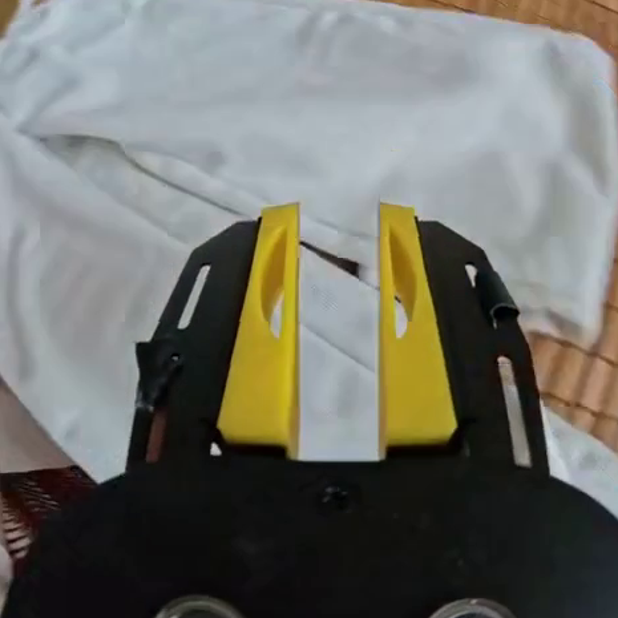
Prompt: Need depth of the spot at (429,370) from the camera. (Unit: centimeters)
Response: About 7.3 cm

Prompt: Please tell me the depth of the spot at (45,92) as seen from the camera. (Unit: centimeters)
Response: About 33.6 cm

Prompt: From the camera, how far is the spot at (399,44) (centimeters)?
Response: About 29.3 cm

